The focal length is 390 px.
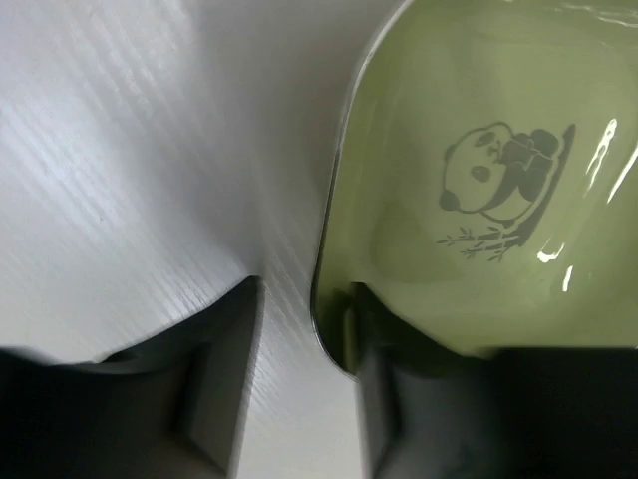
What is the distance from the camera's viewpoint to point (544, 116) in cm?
13.6

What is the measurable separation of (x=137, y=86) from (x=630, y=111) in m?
0.167

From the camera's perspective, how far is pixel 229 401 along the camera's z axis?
10.4 centimetres

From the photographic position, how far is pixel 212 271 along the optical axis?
15.1 centimetres

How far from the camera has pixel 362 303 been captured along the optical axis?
0.378 feet

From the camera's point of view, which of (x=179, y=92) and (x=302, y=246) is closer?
(x=179, y=92)

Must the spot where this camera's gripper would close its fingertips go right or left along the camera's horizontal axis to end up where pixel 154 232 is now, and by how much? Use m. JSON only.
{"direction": "left", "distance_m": 0.053}

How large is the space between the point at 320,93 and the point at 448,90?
0.041m

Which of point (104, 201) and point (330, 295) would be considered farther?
point (330, 295)

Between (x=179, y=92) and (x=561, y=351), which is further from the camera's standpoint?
(x=179, y=92)

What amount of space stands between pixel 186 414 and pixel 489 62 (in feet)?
0.439

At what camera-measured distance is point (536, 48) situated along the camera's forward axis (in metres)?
0.129

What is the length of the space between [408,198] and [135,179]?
0.094m

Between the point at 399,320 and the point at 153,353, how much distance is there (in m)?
0.058

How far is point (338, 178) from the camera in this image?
0.444ft

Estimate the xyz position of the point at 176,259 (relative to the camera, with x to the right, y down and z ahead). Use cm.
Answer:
(-5.3, 0.6, 14.6)

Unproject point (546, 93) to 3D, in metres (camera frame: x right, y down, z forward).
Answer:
(0.079, -0.052, 0.135)

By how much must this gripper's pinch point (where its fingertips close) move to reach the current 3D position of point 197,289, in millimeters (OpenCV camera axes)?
(-42, 2, 4)

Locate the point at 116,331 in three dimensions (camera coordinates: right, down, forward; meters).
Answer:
(-0.082, 0.036, 0.158)

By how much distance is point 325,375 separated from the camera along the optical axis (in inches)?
7.38

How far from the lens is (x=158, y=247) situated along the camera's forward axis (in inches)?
5.63

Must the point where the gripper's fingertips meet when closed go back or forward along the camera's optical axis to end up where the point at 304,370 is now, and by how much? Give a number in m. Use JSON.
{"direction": "forward", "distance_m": 0.034}

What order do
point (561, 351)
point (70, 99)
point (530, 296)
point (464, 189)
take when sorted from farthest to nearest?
1. point (530, 296)
2. point (464, 189)
3. point (70, 99)
4. point (561, 351)

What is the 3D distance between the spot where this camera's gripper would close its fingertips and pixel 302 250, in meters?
0.014

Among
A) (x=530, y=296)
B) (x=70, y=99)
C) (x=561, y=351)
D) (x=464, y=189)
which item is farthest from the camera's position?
(x=530, y=296)

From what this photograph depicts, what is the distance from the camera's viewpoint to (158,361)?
0.231ft

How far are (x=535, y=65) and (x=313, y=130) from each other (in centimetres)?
7.8
